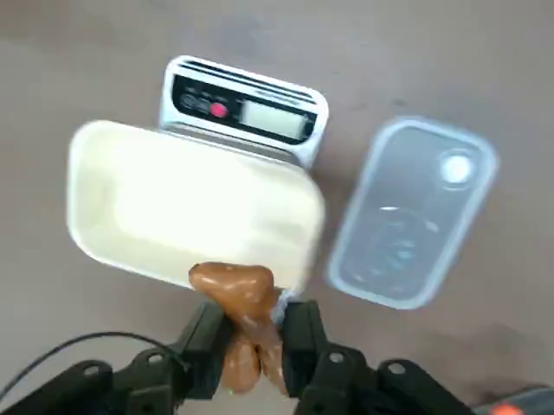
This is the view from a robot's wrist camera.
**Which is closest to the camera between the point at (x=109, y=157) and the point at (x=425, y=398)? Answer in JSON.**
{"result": "point at (x=425, y=398)"}

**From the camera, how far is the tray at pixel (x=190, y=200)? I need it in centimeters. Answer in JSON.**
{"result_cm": 31.6}

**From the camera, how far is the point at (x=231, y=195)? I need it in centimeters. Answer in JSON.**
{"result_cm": 30.8}

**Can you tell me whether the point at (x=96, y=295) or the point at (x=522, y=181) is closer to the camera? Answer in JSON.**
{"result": "point at (x=522, y=181)"}

